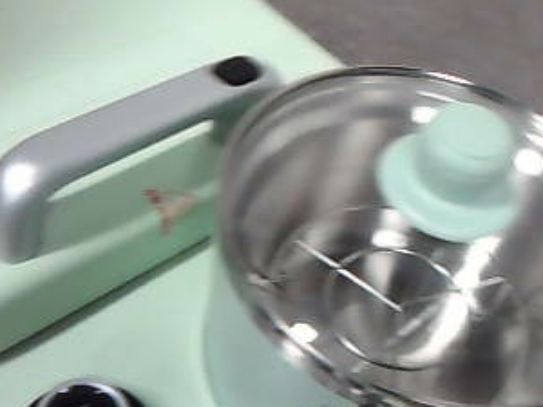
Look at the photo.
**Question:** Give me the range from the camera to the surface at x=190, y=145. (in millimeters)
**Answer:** 357

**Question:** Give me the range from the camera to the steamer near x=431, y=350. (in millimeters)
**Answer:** 329

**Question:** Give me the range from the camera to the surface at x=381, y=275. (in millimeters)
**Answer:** 342

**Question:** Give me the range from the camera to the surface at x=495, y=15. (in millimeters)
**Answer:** 643

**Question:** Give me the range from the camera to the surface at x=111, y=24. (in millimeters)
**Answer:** 424

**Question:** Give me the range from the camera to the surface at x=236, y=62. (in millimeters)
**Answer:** 358

